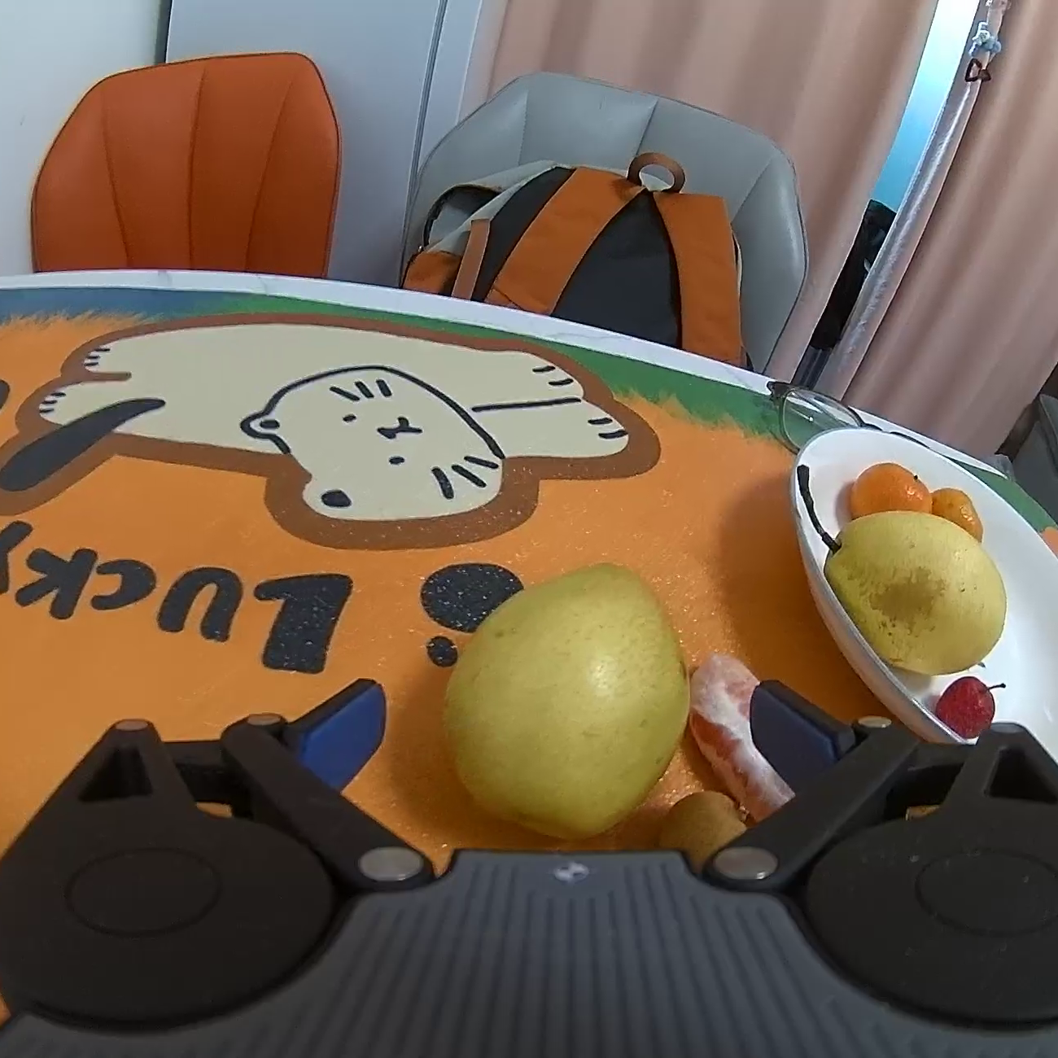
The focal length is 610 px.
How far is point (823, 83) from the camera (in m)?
0.980
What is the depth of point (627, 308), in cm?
55.9
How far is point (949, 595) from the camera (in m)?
0.185
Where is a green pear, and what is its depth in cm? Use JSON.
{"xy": [567, 692], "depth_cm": 12.7}
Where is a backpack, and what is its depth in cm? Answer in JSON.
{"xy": [599, 247], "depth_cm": 56.5}
